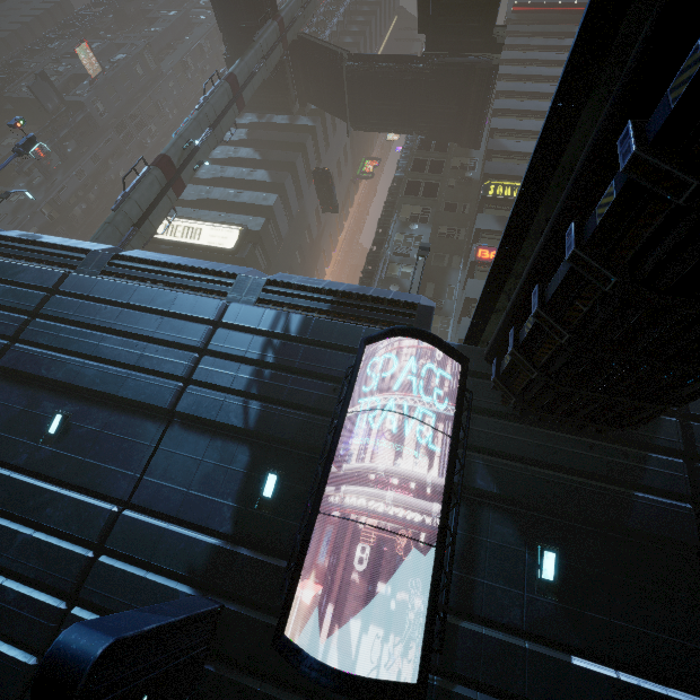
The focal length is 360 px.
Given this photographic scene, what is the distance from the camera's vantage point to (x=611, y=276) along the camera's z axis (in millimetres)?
4457

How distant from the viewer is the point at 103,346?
10.6 meters

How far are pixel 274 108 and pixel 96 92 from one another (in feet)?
83.6

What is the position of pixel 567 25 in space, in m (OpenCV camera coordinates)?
(22.82, -34.08, 37.66)

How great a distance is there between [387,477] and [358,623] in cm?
278

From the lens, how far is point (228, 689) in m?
6.58

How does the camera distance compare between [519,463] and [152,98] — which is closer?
[519,463]

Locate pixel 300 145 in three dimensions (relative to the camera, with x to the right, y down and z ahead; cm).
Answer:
(-477, -1990, 3498)

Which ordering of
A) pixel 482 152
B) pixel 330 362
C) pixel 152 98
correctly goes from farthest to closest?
1. pixel 152 98
2. pixel 482 152
3. pixel 330 362

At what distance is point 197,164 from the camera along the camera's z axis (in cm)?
2211

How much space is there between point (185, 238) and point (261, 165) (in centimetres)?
1141

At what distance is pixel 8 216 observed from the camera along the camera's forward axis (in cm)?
3730

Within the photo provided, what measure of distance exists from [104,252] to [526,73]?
130 ft

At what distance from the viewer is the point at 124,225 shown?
18.2 metres

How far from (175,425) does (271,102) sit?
36168 millimetres

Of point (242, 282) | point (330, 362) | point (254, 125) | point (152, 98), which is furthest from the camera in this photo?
point (152, 98)

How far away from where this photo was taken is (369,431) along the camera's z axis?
865 centimetres

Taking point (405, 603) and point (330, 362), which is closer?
point (405, 603)

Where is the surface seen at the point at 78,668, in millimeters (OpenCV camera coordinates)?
(-2960, 3476, 3968)

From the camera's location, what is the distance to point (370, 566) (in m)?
7.50

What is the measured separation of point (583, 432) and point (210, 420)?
8929mm

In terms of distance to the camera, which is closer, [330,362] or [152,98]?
[330,362]

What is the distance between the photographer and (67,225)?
42.9 meters
